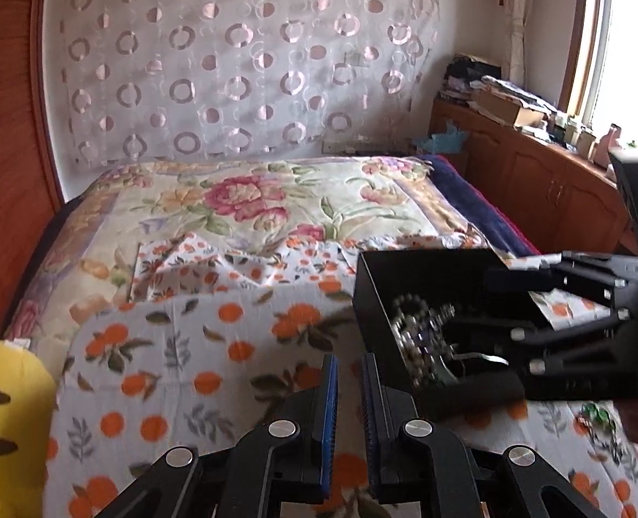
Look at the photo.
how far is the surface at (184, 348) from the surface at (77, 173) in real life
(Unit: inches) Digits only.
82.3
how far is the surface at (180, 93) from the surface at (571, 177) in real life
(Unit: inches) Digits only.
80.3
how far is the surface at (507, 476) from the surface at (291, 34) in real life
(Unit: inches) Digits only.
80.3
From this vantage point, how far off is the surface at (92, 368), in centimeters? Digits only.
21.6
